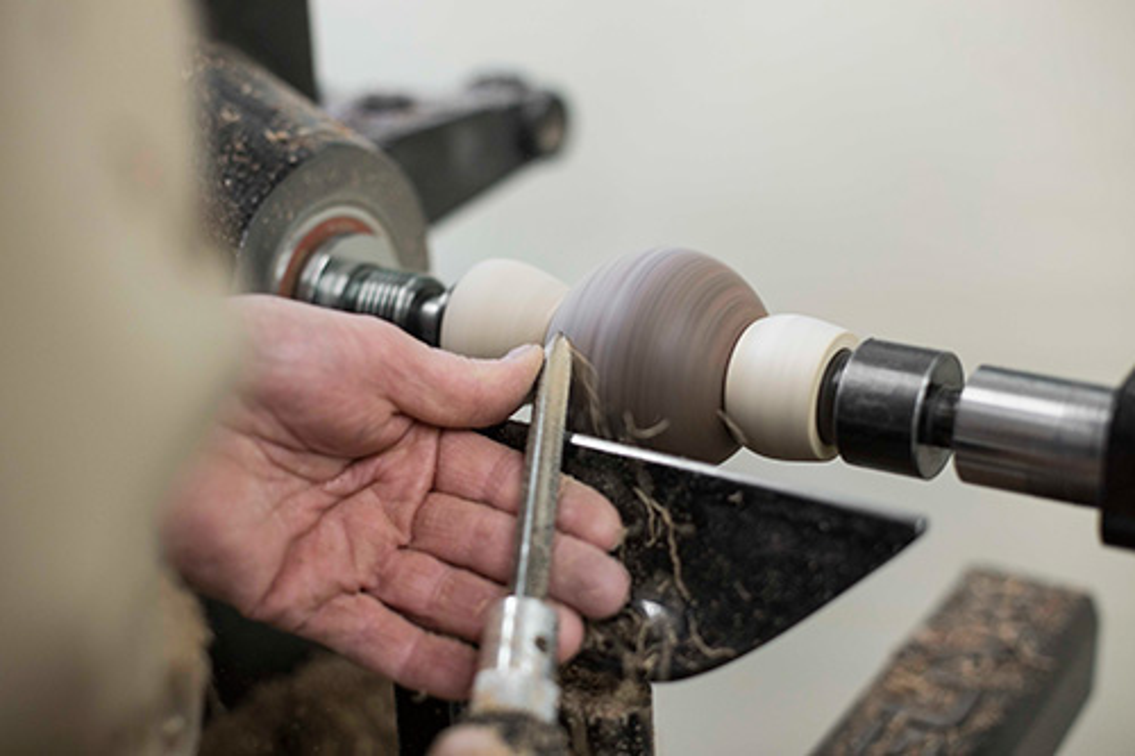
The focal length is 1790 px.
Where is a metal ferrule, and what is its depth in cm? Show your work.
Pixel: (1033, 434)
Edges: (954, 418), (1106, 450)
Size in the image = sqrt((1106 - 954)^2 + (450 - 418)^2) = 155 px
Real size: about 6.4 cm
Distance = focal length * real size / size in the image = 1790 * 6.4 / 155 = 73.9 cm
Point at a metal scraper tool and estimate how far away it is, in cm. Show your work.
Pixel: (525, 600)
Edges: (511, 709), (561, 337)
Size in the image = sqrt((561 - 511)^2 + (709 - 337)^2) = 375 px
Real size: about 14.6 cm
Distance = focal length * real size / size in the image = 1790 * 14.6 / 375 = 69.7 cm
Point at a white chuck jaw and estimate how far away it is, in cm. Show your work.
Pixel: (782, 384)
Edges: (768, 455), (795, 316)
Size in the image = sqrt((795 - 768)^2 + (455 - 316)^2) = 142 px
Real size: about 6.3 cm
Distance = focal length * real size / size in the image = 1790 * 6.3 / 142 = 79.4 cm
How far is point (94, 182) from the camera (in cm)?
66.5
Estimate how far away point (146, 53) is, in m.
0.698
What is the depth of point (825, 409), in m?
0.791
